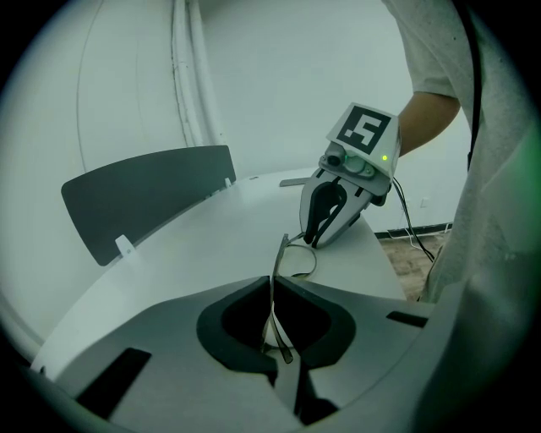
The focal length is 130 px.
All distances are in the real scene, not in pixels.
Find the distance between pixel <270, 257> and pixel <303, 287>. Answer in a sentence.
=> The direct distance between pixel <270, 257> and pixel <303, 287> works out to 11.6 centimetres.
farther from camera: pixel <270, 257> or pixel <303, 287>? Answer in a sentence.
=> From the camera's viewpoint, the farther of pixel <270, 257> and pixel <303, 287> is pixel <270, 257>.
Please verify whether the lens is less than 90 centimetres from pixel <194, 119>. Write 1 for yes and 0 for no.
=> 1
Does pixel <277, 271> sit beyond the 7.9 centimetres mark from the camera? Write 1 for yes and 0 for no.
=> 1
